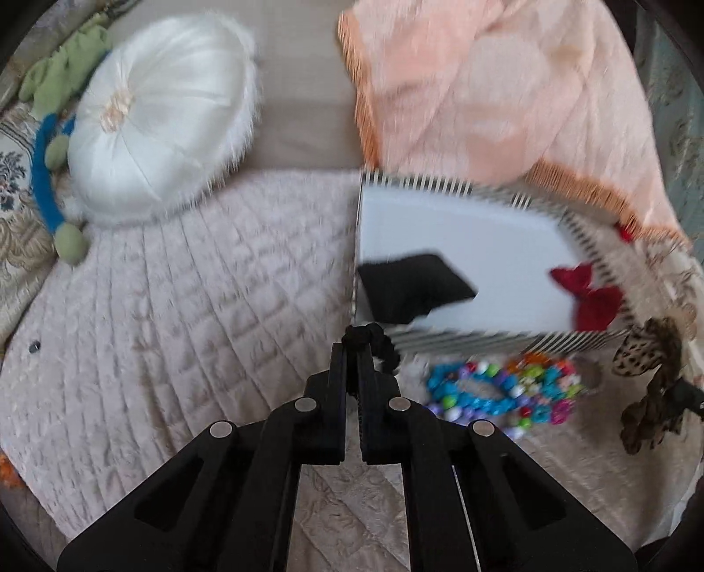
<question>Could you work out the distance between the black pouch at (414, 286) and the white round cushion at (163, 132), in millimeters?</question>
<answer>Approximately 351 mm.</answer>
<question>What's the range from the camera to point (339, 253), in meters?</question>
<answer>Roughly 0.273 m.</answer>
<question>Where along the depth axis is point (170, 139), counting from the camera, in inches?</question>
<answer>9.9 in, roughly.</answer>
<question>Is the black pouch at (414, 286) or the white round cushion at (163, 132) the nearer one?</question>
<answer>The black pouch is nearer the lens.</answer>
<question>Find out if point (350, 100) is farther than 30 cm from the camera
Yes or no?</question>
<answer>Yes</answer>
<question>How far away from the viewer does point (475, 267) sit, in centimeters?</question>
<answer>It's roughly 25.9 cm from the lens.</answer>
